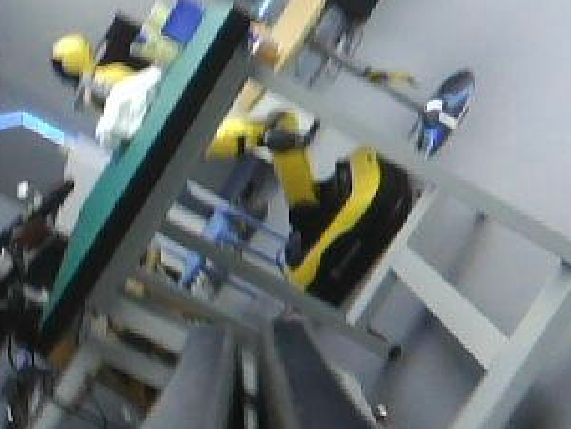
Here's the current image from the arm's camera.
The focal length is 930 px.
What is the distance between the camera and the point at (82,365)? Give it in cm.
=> Maybe 217.2cm.
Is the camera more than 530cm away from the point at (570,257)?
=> no
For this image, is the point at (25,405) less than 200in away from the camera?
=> yes
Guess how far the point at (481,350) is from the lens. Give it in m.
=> The depth is 2.529m.
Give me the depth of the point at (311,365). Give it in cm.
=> I'd estimate 10.4cm.
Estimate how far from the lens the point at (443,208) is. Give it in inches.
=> Its depth is about 137.0in.
